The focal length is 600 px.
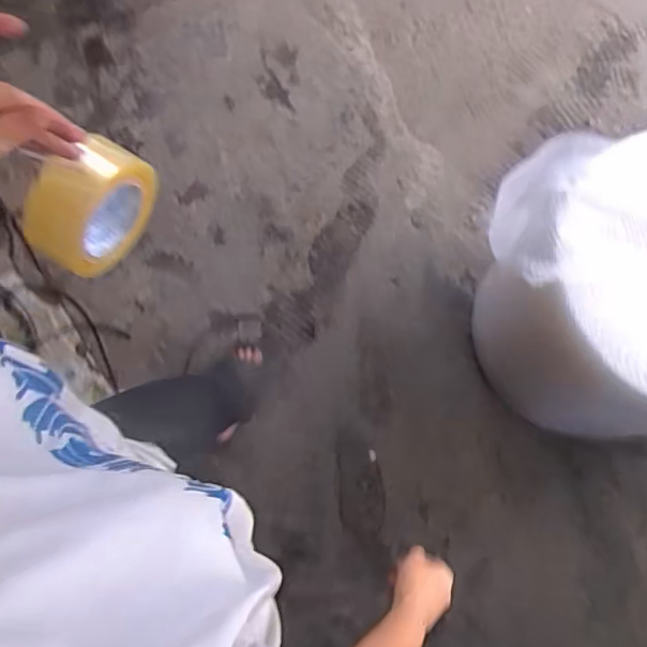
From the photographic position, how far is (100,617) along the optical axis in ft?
0.73

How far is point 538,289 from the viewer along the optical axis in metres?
1.06

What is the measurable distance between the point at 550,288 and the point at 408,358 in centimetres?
48.0

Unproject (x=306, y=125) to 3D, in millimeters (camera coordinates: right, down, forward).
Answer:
(-45, -536, 1633)

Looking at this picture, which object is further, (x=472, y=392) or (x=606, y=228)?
(x=472, y=392)

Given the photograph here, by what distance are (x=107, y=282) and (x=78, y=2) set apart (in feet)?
2.56

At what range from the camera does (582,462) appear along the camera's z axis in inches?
56.37

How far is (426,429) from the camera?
4.601ft

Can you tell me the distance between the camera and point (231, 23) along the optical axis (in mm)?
1670

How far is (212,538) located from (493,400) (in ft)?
3.93

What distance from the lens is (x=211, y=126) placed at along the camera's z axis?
5.342ft

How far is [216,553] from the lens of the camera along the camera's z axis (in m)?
0.30

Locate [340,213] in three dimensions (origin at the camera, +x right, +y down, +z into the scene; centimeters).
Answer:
(4.3, -28.3, 155.4)

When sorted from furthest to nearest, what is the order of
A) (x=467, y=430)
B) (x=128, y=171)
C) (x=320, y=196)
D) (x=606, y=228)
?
(x=320, y=196) → (x=467, y=430) → (x=606, y=228) → (x=128, y=171)

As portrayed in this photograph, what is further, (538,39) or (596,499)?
(538,39)

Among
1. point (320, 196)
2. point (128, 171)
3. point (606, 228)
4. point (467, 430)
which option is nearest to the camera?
point (128, 171)

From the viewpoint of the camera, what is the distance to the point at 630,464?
141.5 centimetres

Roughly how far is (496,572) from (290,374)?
677 mm

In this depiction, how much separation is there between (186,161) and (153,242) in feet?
0.75

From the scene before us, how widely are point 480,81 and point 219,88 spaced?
727 mm

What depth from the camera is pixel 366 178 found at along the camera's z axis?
156.9 centimetres

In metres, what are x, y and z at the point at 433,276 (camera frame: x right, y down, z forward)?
(0.278, -0.118, 1.523)

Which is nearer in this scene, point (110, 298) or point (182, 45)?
point (110, 298)
